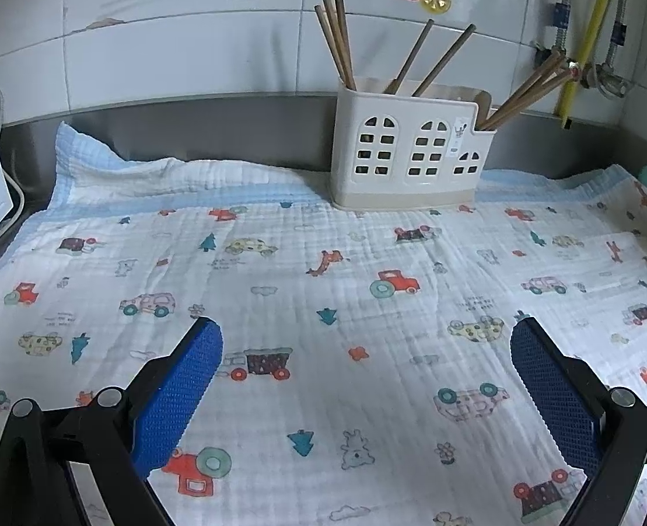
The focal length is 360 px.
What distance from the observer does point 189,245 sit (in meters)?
0.347

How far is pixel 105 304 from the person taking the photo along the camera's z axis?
27.7 cm

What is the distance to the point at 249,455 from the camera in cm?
19.5

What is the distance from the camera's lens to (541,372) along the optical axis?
85 millimetres

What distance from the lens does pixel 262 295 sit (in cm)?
30.3

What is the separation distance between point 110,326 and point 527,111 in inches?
24.21

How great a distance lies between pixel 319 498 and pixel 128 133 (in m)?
0.449

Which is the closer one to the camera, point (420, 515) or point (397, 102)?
point (420, 515)

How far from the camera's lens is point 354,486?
183mm

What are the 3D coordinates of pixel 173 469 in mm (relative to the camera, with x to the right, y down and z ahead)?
(-94, 128, 181)

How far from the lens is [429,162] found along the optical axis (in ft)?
1.261

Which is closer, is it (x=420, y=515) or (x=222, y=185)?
(x=420, y=515)

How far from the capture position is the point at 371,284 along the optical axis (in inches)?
12.52

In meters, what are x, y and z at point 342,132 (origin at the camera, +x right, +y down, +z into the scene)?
(0.019, -0.137, 0.360)

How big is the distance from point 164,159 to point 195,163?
0.046 meters

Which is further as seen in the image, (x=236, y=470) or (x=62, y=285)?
(x=62, y=285)

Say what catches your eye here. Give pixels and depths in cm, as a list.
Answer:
- white printed cloth (339, 309): 29.5 cm

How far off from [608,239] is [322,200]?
39.8 cm
